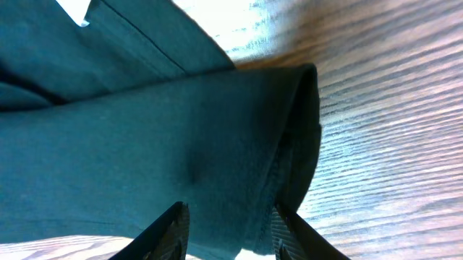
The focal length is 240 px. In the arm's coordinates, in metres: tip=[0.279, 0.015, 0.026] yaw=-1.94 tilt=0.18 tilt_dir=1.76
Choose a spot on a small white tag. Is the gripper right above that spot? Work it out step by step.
Small white tag: at (74, 11)
Going straight down, the gripper lands at: (236, 174)
Error right in the picture ≈ -0.071 m
Error up in the picture ≈ 0.072 m
Picture right, in the arm's axes = (cos(yaw), sin(yaw)) = (cos(-1.94), sin(-1.94)) = (-0.361, -0.933)
Picture up, in the arm's axes = (-sin(yaw), cos(yaw)) = (0.933, -0.361)
Move = error right * picture right + error up * picture up = -0.071 * (-0.361, -0.933) + 0.072 * (0.933, -0.361) = (0.093, 0.040) m
Goal = tip + move = (0.279, 0.015) + (0.093, 0.040) = (0.372, 0.055) m
Distance to move = sqrt(0.093^2 + 0.040^2) = 0.101 m
Lined up (within 0.02 m)? 0.101 >= 0.02, so no
